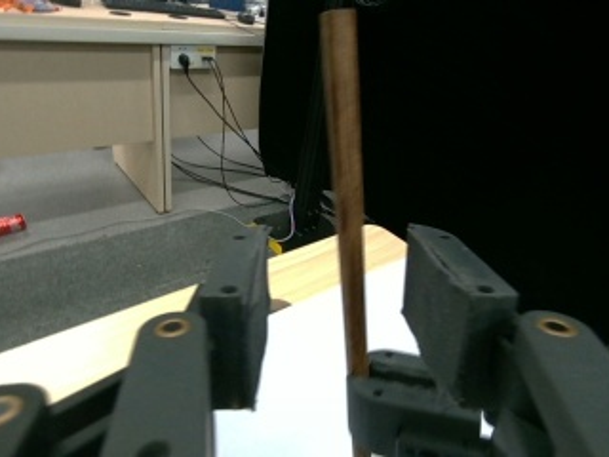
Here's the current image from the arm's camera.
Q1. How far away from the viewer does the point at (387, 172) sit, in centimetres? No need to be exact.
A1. 144 centimetres

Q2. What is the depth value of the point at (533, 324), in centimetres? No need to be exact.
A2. 7 centimetres

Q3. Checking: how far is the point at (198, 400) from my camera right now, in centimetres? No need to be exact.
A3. 5 centimetres

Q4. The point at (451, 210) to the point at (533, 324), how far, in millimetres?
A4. 1312 millimetres

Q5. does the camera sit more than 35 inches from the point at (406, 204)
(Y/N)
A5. Y

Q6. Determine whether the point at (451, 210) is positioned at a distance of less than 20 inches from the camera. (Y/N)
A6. N

